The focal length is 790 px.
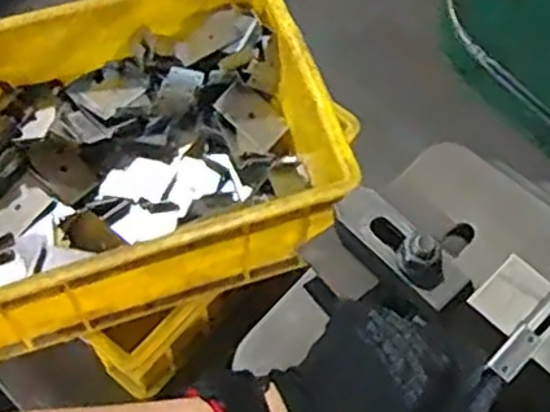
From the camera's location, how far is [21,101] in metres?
0.701

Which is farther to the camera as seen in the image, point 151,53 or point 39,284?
point 151,53

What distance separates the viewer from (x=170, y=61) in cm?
70.6

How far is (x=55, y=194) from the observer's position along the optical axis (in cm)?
71.3

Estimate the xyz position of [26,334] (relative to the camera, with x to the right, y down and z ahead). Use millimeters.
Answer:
(-204, 106, 649)

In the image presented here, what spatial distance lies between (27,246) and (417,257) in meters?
0.365

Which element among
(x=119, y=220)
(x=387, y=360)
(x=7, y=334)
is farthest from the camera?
(x=119, y=220)

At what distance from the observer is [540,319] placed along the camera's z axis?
16.74 inches

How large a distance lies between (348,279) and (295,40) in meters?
0.251

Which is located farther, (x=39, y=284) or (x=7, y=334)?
(x=7, y=334)

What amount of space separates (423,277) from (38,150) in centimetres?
38.0

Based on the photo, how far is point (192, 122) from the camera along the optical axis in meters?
0.735

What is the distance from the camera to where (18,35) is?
0.678 metres

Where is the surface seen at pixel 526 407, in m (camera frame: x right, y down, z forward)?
(0.149, 0.120, 0.485)

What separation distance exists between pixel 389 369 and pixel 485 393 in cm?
6.3

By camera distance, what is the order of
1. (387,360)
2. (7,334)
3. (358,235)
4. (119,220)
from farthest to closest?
1. (119,220)
2. (7,334)
3. (358,235)
4. (387,360)

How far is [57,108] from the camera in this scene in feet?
2.338

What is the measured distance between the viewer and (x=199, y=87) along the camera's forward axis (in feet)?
2.344

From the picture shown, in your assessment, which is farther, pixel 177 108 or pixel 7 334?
pixel 177 108

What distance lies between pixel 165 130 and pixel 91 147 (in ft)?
0.229

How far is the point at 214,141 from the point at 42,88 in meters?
0.165

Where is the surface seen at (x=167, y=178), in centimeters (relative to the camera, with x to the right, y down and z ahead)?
(-9.9, -2.6, 72.5)

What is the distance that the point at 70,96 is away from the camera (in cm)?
70.5
